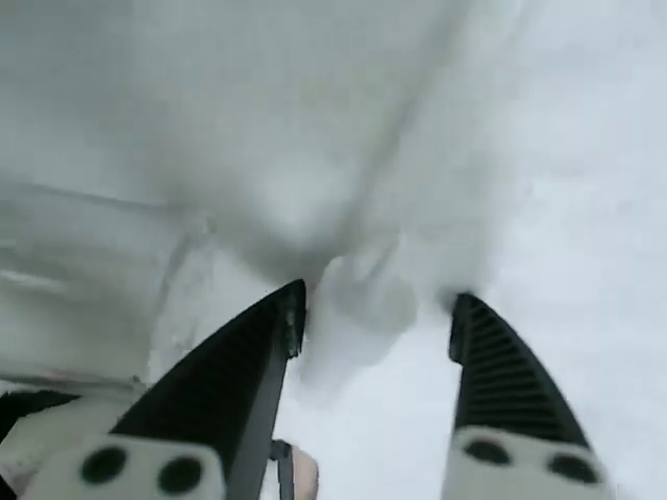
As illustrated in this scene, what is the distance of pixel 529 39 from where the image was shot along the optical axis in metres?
0.09

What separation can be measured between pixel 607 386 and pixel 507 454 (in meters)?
0.07

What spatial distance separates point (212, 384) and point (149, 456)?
0.02 metres

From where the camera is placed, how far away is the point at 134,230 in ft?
0.42

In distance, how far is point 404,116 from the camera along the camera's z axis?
3.94 inches

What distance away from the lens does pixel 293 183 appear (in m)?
0.11

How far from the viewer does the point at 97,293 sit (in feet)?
0.47

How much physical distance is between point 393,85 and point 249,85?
0.03 meters

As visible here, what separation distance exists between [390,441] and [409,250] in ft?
0.26

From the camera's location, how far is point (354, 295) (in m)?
0.13

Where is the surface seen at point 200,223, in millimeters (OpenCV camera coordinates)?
(-38, -7, 124)

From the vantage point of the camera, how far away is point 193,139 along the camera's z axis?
11.1cm

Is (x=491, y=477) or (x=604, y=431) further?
(x=604, y=431)

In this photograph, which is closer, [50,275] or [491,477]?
[491,477]

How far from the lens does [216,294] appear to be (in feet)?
0.45

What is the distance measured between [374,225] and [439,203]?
0.02 meters

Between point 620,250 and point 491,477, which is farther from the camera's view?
point 620,250

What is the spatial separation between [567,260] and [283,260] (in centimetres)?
7.1

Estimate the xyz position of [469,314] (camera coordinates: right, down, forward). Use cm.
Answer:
(3.2, 1.6, 11.7)

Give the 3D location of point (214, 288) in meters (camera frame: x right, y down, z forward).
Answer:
(-0.037, 0.011, 0.137)

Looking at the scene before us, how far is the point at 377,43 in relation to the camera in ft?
0.30
